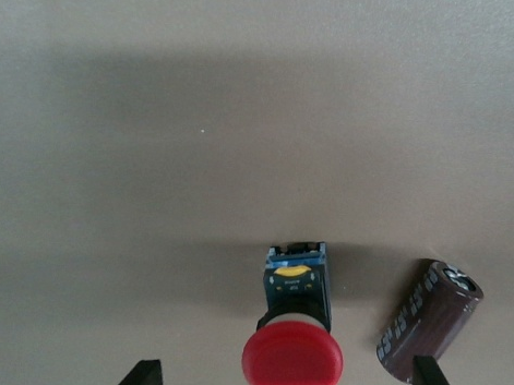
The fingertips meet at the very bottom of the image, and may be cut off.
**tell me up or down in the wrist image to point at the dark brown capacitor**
up

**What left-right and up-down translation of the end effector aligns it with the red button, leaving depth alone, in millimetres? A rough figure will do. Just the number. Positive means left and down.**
-2, -7

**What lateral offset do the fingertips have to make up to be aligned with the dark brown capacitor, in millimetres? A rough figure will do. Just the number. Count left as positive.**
-73

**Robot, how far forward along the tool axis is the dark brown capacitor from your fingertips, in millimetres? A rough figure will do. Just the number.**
43

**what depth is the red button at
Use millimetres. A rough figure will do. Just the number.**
157

